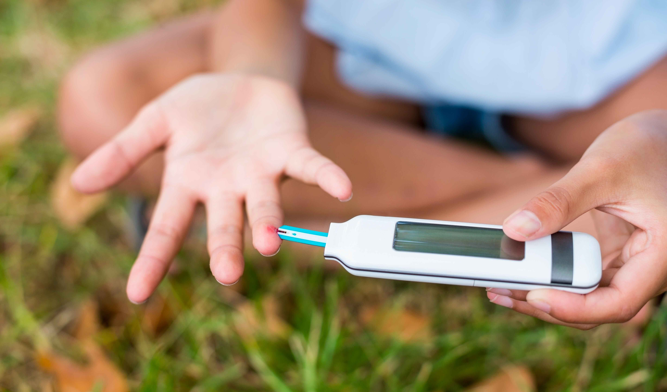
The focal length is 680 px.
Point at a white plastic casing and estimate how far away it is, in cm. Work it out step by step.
Location: (456, 269)
Edges: (326, 245), (600, 273)
Span in the image = √((600 − 326)² + (273 − 245)²) = 275 px
Physical span ≈ 12.2 cm
Depth = focal length × physical span ÷ span in the image = 680 × 12.2 ÷ 275 = 30.2 cm
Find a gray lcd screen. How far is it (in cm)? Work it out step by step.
Location: (456, 240)
Edges: (393, 235), (524, 247)
Span in the image = √((524 − 393)² + (247 − 235)²) = 132 px
Physical span ≈ 5.9 cm
Depth = focal length × physical span ÷ span in the image = 680 × 5.9 ÷ 132 = 30.4 cm
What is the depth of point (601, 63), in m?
0.433
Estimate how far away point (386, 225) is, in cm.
31.3
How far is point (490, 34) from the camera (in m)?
0.454
